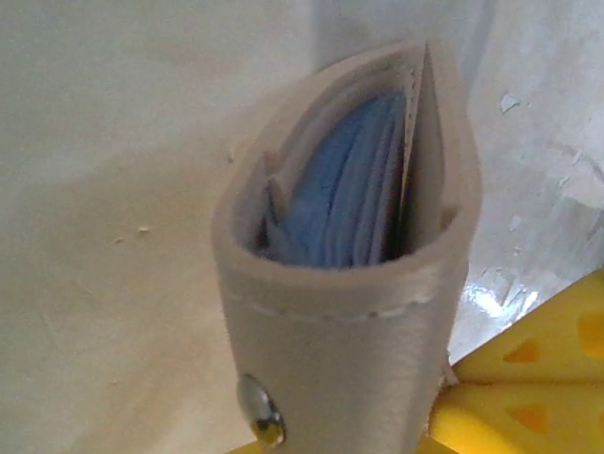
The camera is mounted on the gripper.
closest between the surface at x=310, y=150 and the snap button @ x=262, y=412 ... The snap button @ x=262, y=412
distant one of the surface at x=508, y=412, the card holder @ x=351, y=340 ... The surface at x=508, y=412
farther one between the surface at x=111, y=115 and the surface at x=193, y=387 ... The surface at x=193, y=387
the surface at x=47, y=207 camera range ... 0.06 m
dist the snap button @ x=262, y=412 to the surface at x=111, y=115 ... 0.04 m
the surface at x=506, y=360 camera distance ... 0.09 m
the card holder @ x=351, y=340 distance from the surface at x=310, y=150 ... 0.04 m
